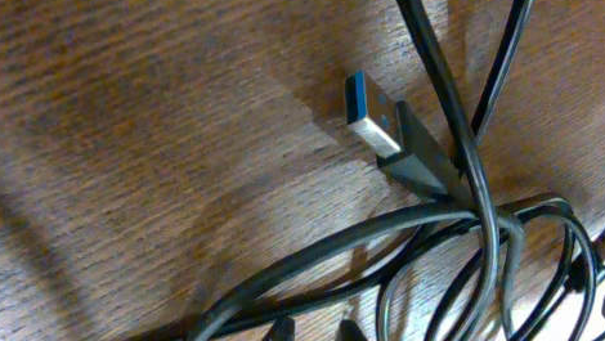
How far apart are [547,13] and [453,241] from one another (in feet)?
0.210

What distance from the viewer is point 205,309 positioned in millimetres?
92

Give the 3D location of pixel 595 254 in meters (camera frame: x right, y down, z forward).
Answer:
(0.122, 0.035, 0.165)

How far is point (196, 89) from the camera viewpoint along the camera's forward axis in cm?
7.0

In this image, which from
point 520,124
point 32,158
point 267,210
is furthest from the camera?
point 520,124

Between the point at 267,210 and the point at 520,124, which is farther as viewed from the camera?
the point at 520,124

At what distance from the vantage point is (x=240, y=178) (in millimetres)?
81

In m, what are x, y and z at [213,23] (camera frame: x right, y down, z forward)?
(-0.014, -0.023, 0.067)

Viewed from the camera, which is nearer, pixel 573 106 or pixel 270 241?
pixel 270 241

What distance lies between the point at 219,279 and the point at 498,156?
3.20 inches

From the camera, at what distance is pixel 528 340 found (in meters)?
0.179

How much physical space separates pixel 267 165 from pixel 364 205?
0.096 feet

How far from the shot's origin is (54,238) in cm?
7.0

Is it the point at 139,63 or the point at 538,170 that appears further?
the point at 538,170

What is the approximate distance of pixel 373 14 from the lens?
78 mm

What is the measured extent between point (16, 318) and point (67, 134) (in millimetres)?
36

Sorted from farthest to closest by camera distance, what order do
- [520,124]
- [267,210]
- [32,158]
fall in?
[520,124], [267,210], [32,158]

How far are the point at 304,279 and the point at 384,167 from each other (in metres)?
0.036

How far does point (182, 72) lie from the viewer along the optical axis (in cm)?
6.8

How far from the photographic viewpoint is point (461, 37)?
0.293ft

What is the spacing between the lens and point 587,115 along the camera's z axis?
4.91 inches

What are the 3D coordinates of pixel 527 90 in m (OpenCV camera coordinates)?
(0.059, -0.021, 0.107)

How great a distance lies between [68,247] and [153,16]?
4.1 centimetres
